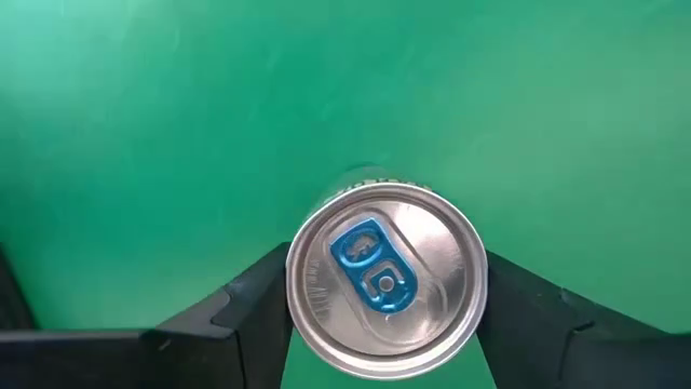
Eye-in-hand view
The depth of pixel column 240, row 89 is 26 centimeters.
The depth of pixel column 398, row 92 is 24 centimeters.
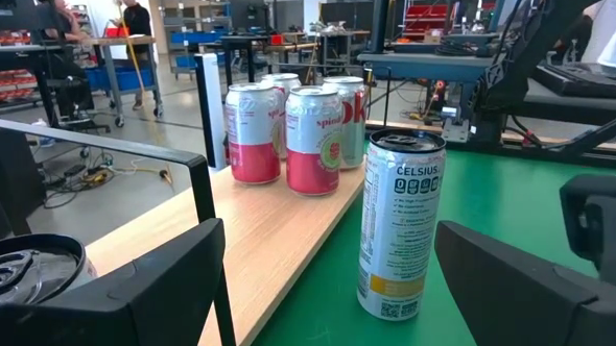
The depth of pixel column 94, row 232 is 171 centimeters.
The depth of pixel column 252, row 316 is 24 centimeters.
